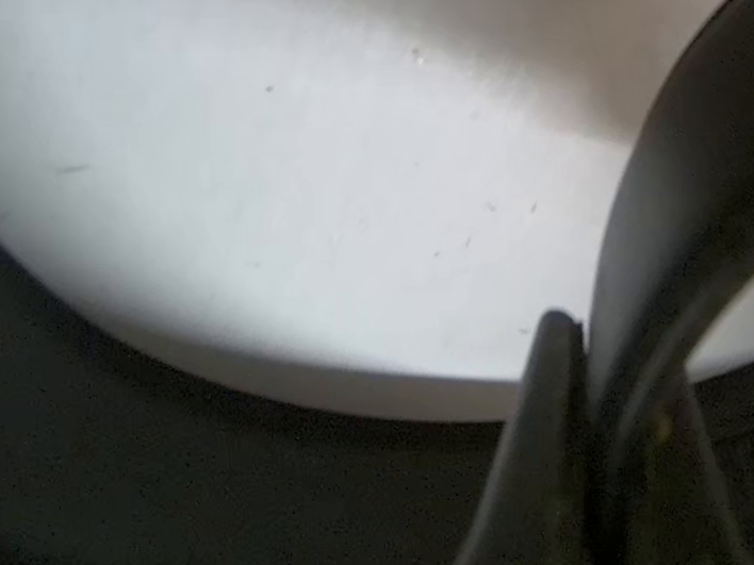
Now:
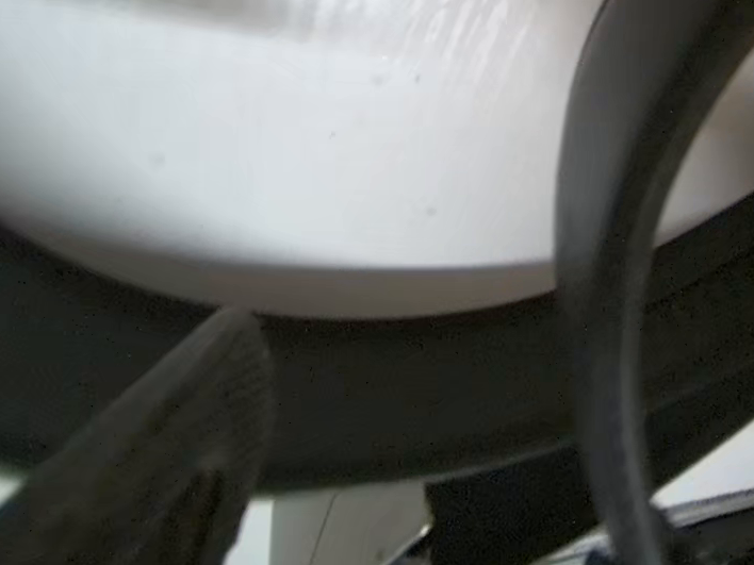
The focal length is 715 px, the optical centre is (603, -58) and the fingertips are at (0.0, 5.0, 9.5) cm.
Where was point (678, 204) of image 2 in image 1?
[720, 340]
